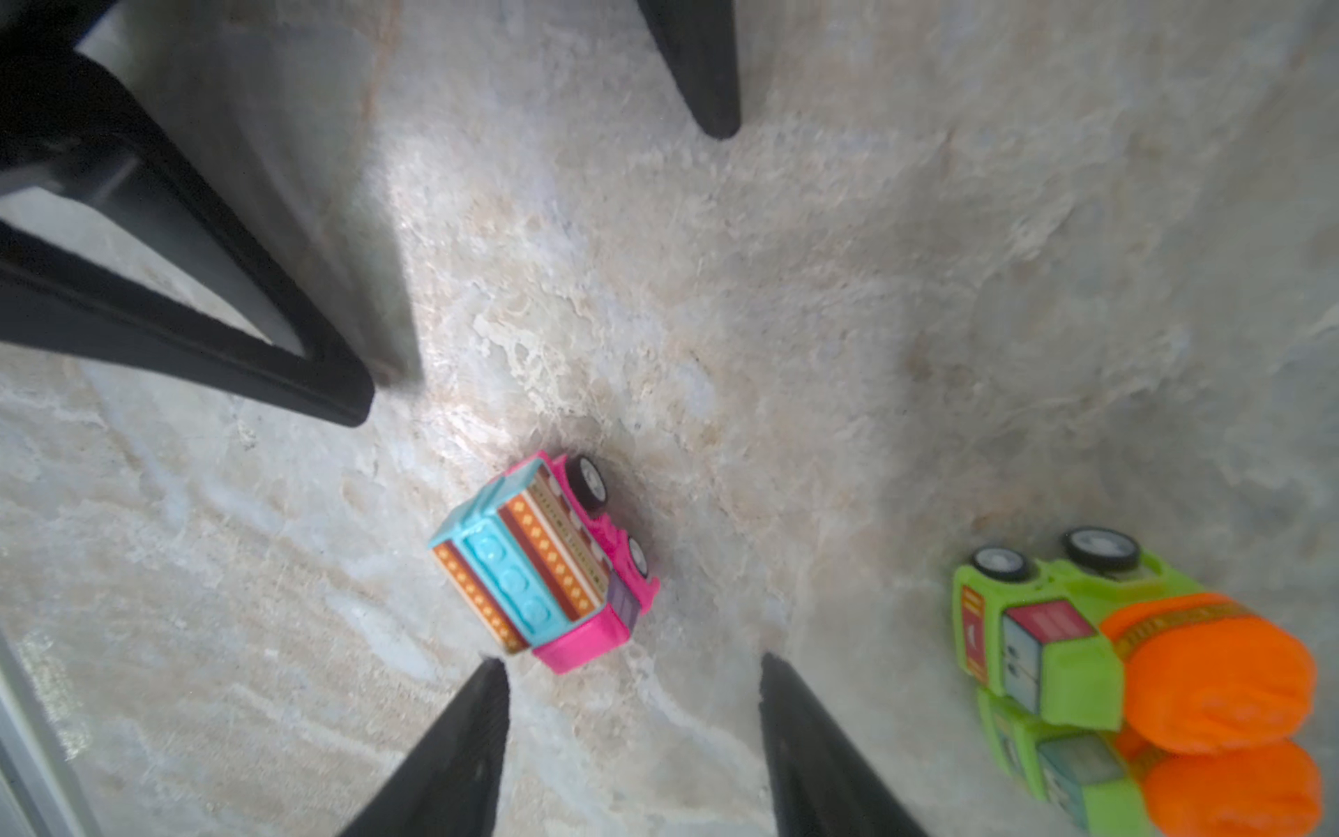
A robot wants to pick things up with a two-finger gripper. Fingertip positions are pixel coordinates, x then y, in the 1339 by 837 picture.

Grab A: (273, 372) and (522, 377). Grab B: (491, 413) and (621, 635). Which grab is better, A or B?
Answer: B

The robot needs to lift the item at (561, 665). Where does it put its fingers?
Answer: [[428, 445], [669, 631]]

